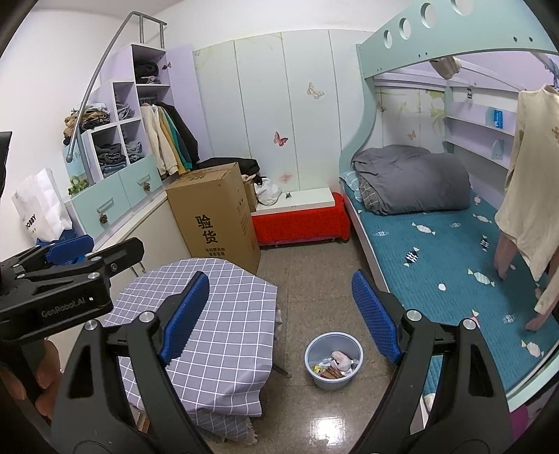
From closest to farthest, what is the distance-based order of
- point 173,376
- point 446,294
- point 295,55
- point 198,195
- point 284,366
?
point 173,376, point 446,294, point 284,366, point 198,195, point 295,55

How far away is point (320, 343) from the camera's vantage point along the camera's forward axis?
84.6 cm

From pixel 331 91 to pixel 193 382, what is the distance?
1938mm

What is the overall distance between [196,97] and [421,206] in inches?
76.50

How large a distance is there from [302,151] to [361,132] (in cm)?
54.7

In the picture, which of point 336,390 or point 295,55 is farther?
point 295,55

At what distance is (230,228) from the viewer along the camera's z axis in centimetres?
138.2

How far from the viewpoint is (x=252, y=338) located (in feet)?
1.433

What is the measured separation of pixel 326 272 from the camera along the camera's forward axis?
5.096ft

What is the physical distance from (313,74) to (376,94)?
22.39 inches

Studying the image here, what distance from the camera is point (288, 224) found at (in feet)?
5.696

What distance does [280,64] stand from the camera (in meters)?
1.457

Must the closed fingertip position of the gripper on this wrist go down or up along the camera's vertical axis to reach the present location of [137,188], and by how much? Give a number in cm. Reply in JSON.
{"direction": "up", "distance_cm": 20.2}

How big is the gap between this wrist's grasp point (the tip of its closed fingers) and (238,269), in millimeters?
575

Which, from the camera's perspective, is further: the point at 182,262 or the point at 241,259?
the point at 241,259

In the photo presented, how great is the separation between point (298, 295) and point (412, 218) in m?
0.926

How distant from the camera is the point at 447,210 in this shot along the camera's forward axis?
1.207m

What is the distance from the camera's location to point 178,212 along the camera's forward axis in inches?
52.51

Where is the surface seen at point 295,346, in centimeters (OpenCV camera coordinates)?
(8.1, 74.0, 105.1)

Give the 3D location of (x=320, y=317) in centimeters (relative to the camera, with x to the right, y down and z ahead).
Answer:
(24.3, 62.9, 120.8)

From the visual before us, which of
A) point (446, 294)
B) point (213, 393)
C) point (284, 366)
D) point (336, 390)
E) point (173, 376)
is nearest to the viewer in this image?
point (213, 393)

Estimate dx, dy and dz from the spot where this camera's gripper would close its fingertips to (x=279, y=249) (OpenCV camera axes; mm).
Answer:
(-14, 263, 1760)

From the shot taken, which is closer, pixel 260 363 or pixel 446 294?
pixel 260 363

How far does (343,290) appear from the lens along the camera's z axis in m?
1.370

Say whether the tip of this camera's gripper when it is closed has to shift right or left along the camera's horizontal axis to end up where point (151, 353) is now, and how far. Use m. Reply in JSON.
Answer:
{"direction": "left", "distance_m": 0.046}

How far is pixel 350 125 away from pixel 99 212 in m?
1.905

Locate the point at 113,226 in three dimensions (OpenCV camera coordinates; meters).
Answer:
(-0.915, 0.064, 0.920)
